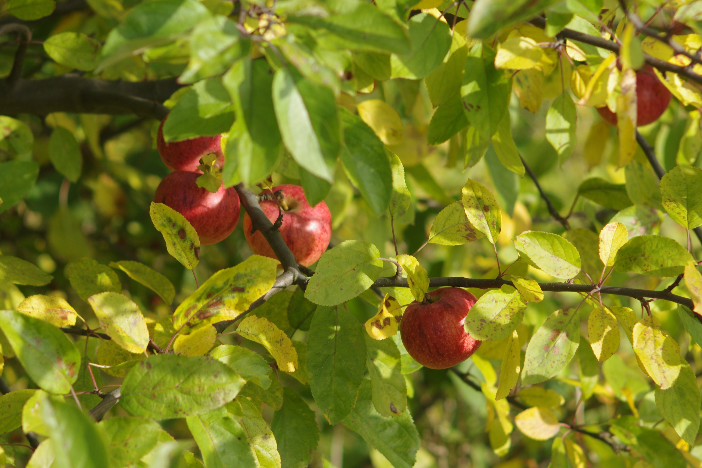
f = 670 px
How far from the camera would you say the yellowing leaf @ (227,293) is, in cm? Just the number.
50.1
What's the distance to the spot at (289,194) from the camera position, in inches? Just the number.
27.4
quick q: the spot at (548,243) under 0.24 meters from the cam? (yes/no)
no
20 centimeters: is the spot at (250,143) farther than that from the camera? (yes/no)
yes
